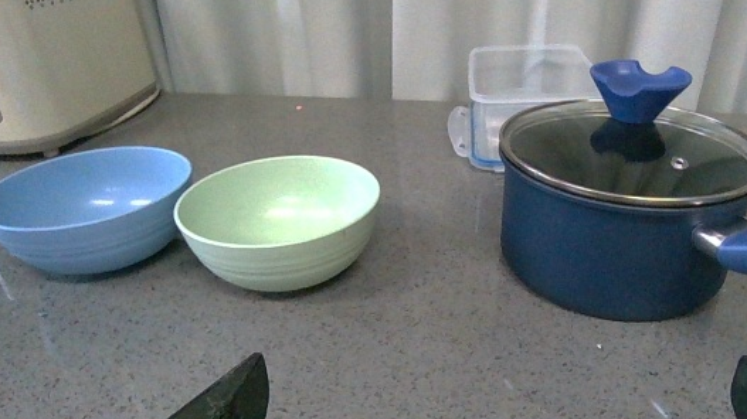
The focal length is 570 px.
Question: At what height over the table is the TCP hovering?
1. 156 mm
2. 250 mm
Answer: 1

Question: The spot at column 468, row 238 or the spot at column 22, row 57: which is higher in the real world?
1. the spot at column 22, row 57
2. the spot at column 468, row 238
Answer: 1

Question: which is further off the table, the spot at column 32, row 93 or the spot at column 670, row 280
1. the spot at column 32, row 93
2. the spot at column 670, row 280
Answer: 1

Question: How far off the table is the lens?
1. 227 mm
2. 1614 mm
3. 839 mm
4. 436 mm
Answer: 1

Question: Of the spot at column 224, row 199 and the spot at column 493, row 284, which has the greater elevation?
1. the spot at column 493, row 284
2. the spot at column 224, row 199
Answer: 2

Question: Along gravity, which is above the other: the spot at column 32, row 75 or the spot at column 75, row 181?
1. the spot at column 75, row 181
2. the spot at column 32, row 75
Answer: 2

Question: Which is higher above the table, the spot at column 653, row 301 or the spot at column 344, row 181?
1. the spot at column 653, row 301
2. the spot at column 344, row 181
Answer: 2

